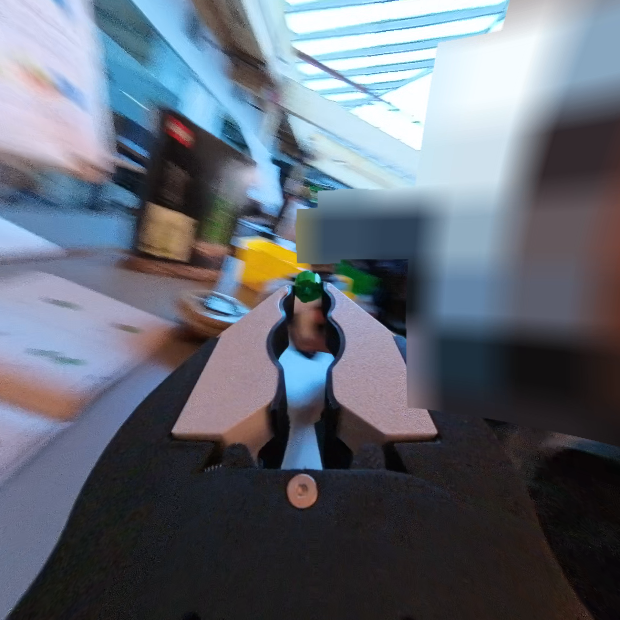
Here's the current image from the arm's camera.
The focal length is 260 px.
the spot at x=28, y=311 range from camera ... 273 mm
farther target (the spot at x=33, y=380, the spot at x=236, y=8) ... The spot at x=236, y=8
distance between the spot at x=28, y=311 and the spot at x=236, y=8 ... 6226 mm
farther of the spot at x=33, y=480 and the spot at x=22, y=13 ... The spot at x=22, y=13
